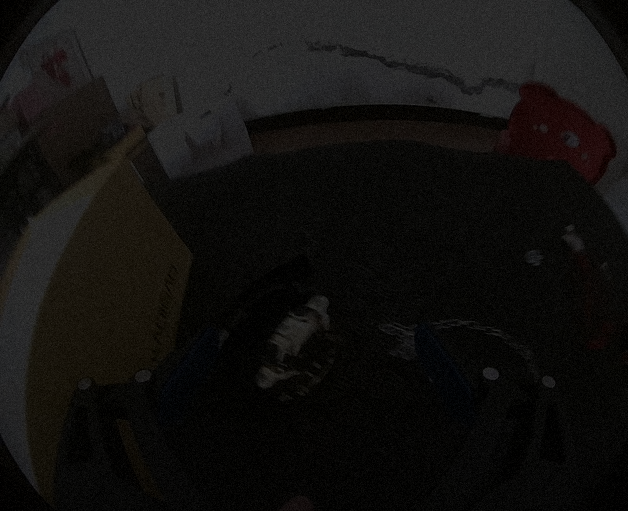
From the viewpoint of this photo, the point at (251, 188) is 0.241 meters away.
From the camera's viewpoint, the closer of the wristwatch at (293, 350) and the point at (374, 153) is the wristwatch at (293, 350).
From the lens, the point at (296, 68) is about 1.003 meters away.
